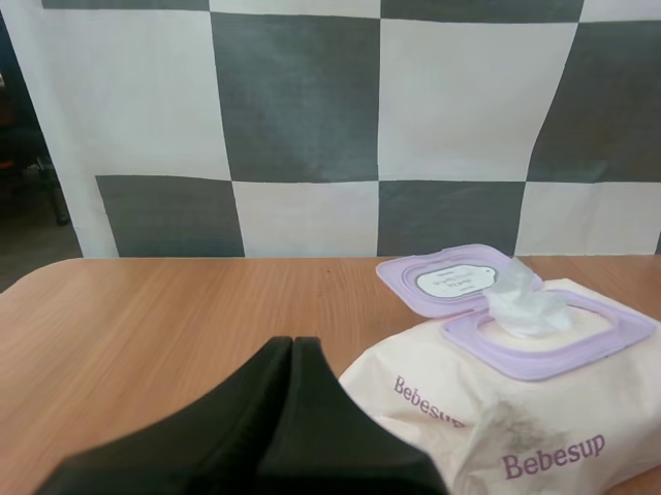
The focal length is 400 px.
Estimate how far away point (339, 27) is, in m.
0.348
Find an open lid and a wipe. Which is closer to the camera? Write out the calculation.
Open lid: at (446, 279), depth ≈ 28.2 cm
Wipe: at (526, 307), depth ≈ 22.1 cm
Depths: 22.1 < 28.2
Closer to the camera: wipe
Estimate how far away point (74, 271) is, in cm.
44.6
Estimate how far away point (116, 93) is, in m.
0.383
